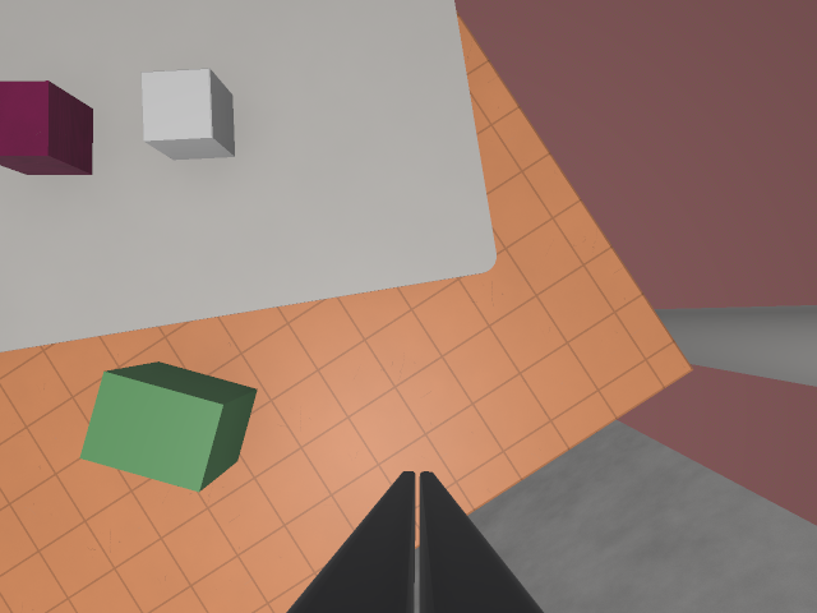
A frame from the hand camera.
Operator: Should the gripper go up or down in the onboard camera view so it's aimed squarely at the cube at (45,129)? Answer in a sentence.
Robot: I'd say up.
Operator: Teleop check — nudging the hand 100 mm forward, would it still be short of the cube at (45,129)? (yes/no)
Robot: yes
Operator: do i go right to grab the block at (169,424)? (yes/no)
Robot: no
Operator: Operator check: the cube at (188,114) left or right of TCP? Tell me briefly.
Robot: Easy: left.
Operator: For a straight-on approach to pixel (452,136), what lateral and vertical repositioning does the gripper need first, in millimeters? Answer in a sentence.
Robot: Shift 24 mm right and 152 mm up.
Operator: Where's the cube at (45,129) relative to the claw, left or right? Tell me briefly.
Robot: Left, no doubt.
Operator: State the lateral offset of pixel (350,341) with respect to the gripper tips. [millimeters] Answer in a sentence.
Robot: That's 48 mm left.
